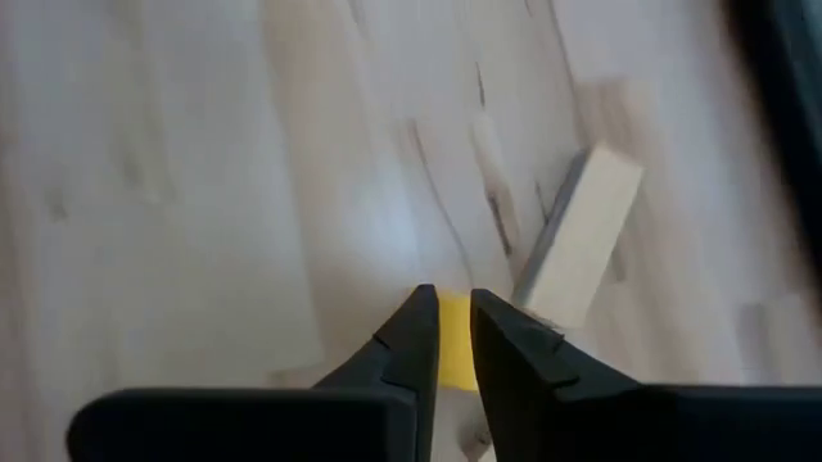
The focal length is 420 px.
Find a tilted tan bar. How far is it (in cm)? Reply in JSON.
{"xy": [574, 225], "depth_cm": 16.1}
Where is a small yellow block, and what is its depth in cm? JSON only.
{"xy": [452, 347], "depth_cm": 13.6}
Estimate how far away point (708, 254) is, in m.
0.188
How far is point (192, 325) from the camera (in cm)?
14.7
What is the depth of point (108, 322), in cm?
14.3
